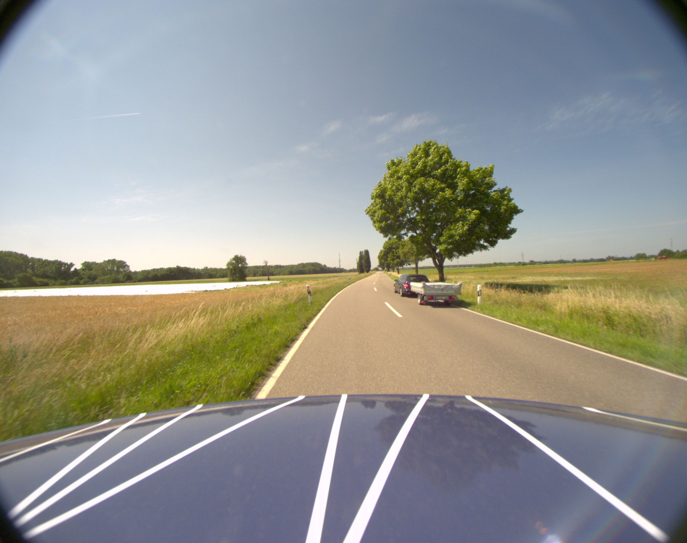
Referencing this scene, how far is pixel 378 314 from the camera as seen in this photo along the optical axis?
31.0 ft

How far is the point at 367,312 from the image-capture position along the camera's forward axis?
992cm

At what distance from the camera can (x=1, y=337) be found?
1013cm

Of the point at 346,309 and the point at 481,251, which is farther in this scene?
the point at 481,251

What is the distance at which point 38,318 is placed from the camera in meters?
15.6

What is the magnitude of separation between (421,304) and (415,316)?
11.3 feet

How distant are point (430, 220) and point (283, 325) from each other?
49.2 feet

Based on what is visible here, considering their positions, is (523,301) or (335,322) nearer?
(335,322)

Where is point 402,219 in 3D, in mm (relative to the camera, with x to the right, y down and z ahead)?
(5486, -5274, 23124)

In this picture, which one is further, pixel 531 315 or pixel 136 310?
pixel 136 310

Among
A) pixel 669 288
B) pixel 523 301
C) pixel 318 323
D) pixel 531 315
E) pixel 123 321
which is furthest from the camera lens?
pixel 669 288

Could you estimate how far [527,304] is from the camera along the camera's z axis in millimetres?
9592

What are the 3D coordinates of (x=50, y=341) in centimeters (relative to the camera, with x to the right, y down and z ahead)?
(-969, 219, 793)

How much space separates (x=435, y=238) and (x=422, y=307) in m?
13.9

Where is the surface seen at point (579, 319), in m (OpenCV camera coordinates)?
(6.86, 1.31, 7.06)

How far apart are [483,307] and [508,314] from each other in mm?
929

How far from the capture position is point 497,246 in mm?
19300

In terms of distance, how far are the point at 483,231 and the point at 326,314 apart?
13.3 meters

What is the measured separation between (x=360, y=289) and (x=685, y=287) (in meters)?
23.5

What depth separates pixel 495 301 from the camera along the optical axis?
11055 millimetres

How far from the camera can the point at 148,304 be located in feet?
68.2

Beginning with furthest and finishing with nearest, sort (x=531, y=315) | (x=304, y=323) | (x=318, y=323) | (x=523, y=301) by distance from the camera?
(x=523, y=301) → (x=531, y=315) → (x=318, y=323) → (x=304, y=323)

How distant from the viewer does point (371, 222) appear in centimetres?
2150
